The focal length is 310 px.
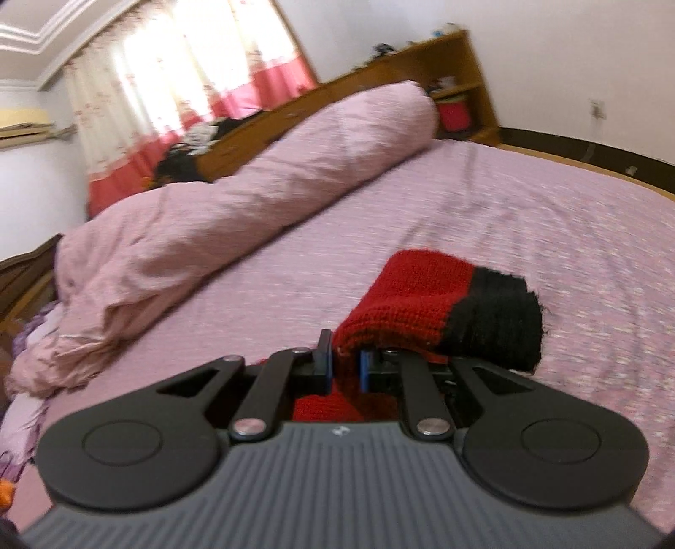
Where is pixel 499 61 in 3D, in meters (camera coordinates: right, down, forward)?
(0.888, -1.136, 1.344)

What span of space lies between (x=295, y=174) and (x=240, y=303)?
0.320 metres

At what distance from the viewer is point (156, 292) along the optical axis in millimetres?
661

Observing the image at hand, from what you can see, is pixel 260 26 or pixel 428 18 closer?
pixel 428 18

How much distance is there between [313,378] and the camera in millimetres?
89

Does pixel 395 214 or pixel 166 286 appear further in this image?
pixel 166 286

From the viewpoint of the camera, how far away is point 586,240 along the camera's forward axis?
278 mm

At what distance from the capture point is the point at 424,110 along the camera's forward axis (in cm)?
71.1

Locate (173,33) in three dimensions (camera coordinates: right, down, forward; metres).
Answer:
(-1.450, -1.952, 1.860)

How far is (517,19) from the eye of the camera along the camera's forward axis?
3.388 feet

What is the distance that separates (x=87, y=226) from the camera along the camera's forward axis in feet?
3.489

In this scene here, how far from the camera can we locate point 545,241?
0.315 metres

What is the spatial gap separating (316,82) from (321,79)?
60mm

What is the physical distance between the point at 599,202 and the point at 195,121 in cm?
286.6

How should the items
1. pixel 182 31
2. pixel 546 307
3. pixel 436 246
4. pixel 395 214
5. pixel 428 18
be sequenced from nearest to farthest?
pixel 546 307, pixel 436 246, pixel 395 214, pixel 428 18, pixel 182 31

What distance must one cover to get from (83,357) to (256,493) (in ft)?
3.083

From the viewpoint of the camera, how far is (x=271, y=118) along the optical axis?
83.83 inches

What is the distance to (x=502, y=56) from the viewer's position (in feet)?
4.261

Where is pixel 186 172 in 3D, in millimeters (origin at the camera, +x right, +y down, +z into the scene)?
(-1162, -665, 2067)

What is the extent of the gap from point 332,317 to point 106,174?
272.3cm

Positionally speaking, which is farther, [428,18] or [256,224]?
[428,18]

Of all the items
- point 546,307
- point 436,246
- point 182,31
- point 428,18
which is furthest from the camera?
point 182,31

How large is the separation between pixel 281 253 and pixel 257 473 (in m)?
0.613
